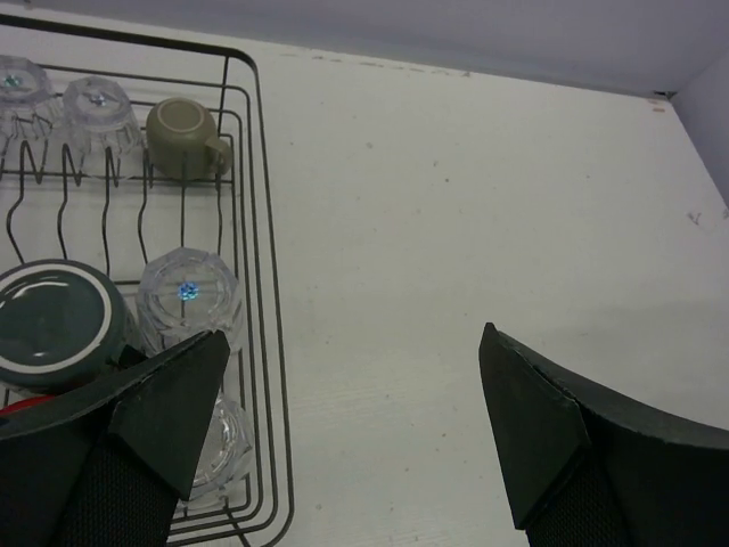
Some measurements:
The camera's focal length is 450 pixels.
**Which is further into the scene, the dark green-black mug near (51, 325) or the greyish-tan cup near (183, 137)? Reply in plain English.**
The more distant is the greyish-tan cup.

**Range to the point at (97, 180) (mm)? A rough figure will do. Reply in plain English.**
It's 431 millimeters away.

**What depth does the camera see the point at (73, 219) at (mm)? A rough figure will do. Reply in plain English.**
The camera is 408 millimeters from the point at (73, 219).

**Which one is deeper in the image, the point at (270, 113) or the point at (138, 141)? Reply in plain English.**
That would be the point at (270, 113).

